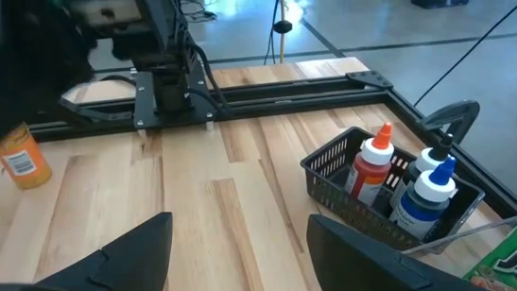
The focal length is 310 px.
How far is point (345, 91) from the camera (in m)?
0.552
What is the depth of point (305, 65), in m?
0.636
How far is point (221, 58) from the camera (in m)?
2.528
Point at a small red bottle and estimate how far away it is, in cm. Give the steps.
Position in the image: (371, 165)
Edges: (356, 196), (391, 126)
Size in the image = sqrt((391 - 356)^2 + (196 - 126)^2) = 78 px
True size: about 8.2 cm
Distance = focal length * true size / size in the image = 310 * 8.2 / 78 = 32.6 cm
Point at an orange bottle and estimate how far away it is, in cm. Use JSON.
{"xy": [18, 154], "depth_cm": 37.2}
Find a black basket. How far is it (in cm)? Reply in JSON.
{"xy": [327, 164], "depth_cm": 38.7}
